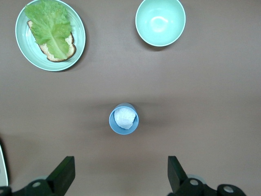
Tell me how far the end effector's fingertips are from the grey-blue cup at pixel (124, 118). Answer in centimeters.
30.2
